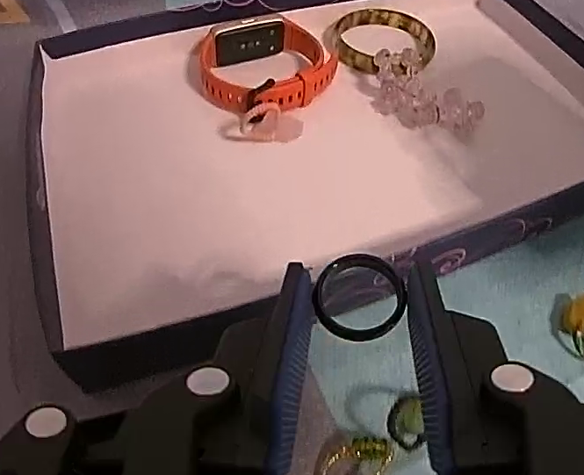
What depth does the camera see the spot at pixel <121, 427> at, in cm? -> 8.0 centimetres
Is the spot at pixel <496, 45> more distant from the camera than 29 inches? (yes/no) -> No
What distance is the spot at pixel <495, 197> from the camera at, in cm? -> 23.4 centimetres
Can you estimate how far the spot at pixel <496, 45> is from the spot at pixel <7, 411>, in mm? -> 332 millimetres
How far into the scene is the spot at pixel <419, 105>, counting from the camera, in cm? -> 25.5 centimetres
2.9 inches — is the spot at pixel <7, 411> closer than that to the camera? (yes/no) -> No
